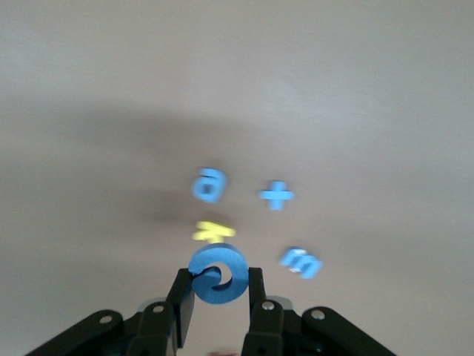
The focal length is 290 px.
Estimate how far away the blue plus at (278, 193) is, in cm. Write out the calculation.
Real size ~ 2.4 cm
Edges: (268, 202), (286, 187)
Size in pixels = sqrt((286 - 268)**2 + (202 - 187)**2) = 23 px
Depth = focal length * real size / size in pixels = 290 * 2.4 / 23 = 30.3 cm
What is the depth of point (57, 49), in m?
0.264
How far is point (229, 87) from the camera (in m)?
0.273
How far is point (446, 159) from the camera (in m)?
0.288
